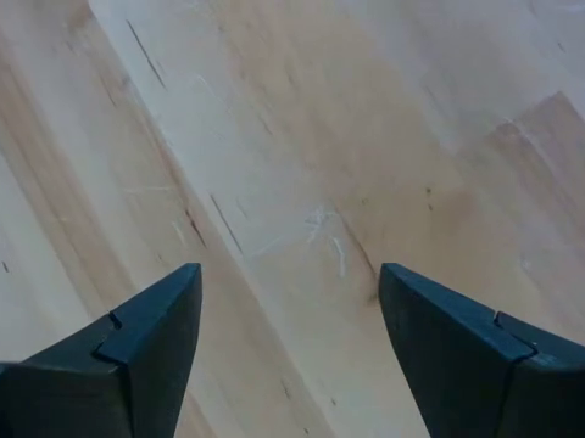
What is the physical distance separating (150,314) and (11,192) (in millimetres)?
151

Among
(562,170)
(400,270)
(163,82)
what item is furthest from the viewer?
(163,82)

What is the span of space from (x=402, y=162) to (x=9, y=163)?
17.7 cm

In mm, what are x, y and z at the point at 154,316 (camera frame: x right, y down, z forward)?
(-26, 18, 72)

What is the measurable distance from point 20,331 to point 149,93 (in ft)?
0.408

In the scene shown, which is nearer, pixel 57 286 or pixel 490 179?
pixel 490 179

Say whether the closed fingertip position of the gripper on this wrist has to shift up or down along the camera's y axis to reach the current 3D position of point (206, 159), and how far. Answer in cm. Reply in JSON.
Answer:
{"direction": "up", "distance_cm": 4.3}

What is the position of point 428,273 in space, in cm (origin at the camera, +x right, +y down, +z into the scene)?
(5.0, 2.0, 15.1)

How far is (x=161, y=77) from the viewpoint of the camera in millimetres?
168

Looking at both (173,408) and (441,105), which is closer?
(173,408)

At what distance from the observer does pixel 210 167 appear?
0.536ft

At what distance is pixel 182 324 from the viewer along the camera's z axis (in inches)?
3.34

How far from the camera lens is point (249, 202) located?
0.161 metres

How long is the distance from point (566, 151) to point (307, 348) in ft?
0.384

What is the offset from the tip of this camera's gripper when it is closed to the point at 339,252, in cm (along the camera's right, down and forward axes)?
(1.6, -0.5, 4.6)

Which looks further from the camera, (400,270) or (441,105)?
(441,105)

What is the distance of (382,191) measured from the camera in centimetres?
15.4

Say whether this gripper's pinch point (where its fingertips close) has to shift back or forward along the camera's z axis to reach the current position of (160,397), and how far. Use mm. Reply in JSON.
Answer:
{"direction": "back", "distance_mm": 37}

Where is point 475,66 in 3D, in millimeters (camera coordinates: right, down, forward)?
(67, -56, 150)

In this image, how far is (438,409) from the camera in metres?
0.082

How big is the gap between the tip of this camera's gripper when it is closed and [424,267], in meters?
0.062

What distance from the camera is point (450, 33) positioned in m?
0.152

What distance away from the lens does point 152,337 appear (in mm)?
68

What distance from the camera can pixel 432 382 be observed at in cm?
8.4

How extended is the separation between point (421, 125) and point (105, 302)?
5.87 inches

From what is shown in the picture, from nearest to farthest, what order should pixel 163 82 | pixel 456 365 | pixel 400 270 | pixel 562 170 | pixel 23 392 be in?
pixel 23 392 → pixel 456 365 → pixel 400 270 → pixel 562 170 → pixel 163 82

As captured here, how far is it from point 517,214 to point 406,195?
3.9 cm
